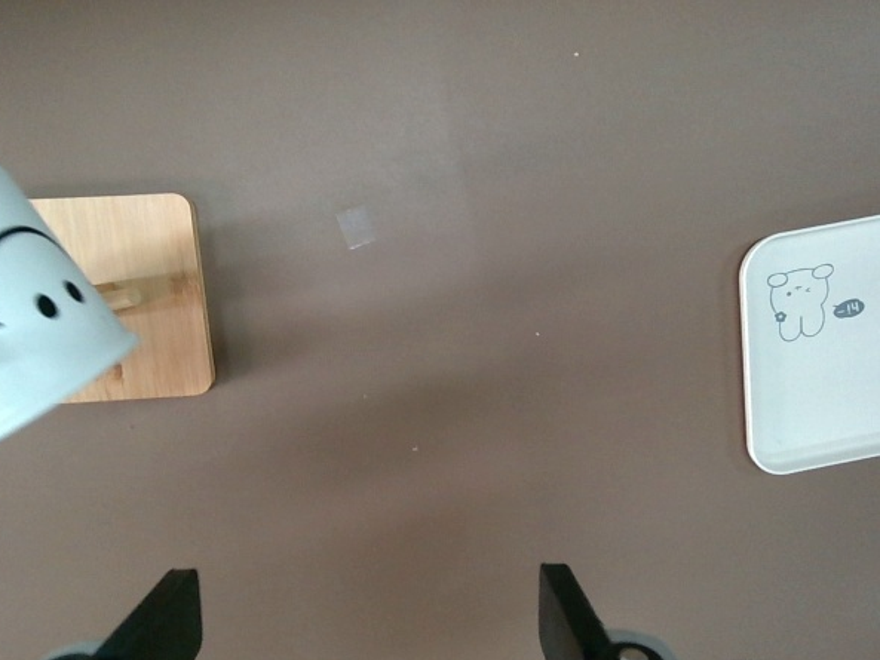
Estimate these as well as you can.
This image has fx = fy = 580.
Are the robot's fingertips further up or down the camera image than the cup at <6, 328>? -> The robot's fingertips are further down in the camera image.
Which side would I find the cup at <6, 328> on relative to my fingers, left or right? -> Left, I think.
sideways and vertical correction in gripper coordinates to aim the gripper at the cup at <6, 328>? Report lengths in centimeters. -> It's 13.6 cm left and 7.1 cm up in the gripper's frame.
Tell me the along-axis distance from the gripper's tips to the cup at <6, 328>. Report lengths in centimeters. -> Roughly 4.8 cm.
